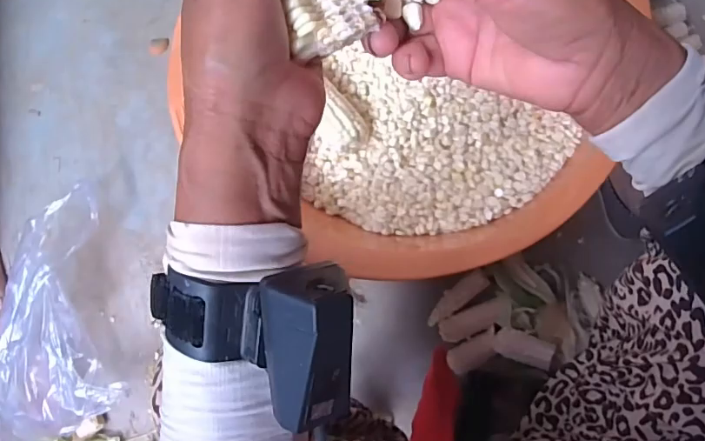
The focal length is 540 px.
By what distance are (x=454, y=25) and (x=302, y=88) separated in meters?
0.076

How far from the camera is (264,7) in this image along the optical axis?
0.190 meters

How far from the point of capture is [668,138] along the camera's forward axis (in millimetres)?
190

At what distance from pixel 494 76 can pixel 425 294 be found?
0.504m

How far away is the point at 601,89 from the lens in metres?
0.195

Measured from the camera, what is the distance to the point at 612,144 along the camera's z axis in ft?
0.686

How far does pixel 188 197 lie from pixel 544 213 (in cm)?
41.1

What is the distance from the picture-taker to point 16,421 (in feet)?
2.255

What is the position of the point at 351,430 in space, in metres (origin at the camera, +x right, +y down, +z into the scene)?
(-0.004, 0.151, 0.367)

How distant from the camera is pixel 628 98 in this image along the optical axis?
19.2 cm

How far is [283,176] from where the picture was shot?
0.222 metres

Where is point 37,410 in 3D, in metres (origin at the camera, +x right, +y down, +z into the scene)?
(-0.497, 0.276, 0.682)

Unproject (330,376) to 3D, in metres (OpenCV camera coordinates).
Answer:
(-0.010, 0.061, 0.206)

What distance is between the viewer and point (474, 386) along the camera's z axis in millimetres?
621

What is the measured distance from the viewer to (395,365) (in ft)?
2.328
